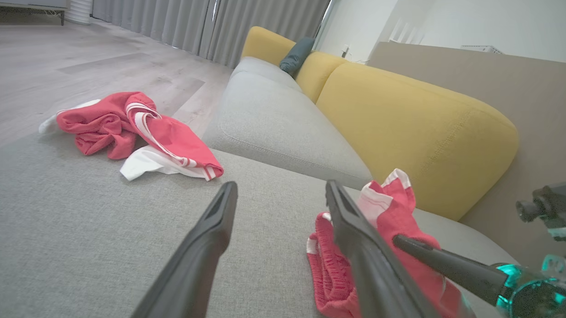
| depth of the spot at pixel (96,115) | 29.6 cm |
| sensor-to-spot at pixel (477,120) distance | 61.2 cm |
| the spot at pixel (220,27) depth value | 331.1 cm |
